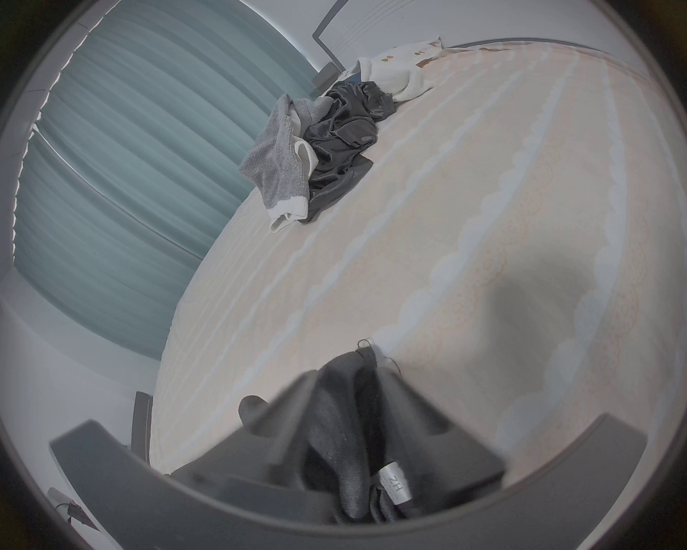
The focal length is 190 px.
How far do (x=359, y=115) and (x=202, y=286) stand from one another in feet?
2.41

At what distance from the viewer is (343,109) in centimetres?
23.1

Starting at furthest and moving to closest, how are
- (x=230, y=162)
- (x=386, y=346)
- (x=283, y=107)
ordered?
(x=230, y=162) > (x=283, y=107) > (x=386, y=346)

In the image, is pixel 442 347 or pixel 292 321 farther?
pixel 292 321

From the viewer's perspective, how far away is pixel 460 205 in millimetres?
112

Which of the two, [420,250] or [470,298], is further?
[420,250]

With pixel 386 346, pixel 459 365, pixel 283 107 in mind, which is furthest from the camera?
pixel 283 107

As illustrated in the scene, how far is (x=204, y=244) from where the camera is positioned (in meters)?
1.30

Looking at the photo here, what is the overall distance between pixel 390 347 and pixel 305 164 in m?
0.23

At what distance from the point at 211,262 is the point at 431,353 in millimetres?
879

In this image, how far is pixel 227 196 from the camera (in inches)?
47.08

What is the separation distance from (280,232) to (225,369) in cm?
22.3

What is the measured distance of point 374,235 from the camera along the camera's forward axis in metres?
0.15

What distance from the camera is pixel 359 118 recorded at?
249 millimetres

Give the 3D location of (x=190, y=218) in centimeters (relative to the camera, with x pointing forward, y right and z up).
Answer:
(114.0, -117.7, 43.9)

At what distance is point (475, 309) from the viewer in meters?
0.08

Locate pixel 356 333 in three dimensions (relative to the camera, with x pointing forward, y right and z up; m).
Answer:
(0.119, 0.009, -0.038)

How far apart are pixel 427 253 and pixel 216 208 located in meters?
1.58

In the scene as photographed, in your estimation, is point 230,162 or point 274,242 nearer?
point 274,242

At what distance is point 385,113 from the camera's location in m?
0.28

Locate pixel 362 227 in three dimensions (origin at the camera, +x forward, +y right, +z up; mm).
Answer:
(166, 18, 43)

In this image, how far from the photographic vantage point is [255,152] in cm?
27.1

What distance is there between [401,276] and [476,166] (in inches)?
4.42
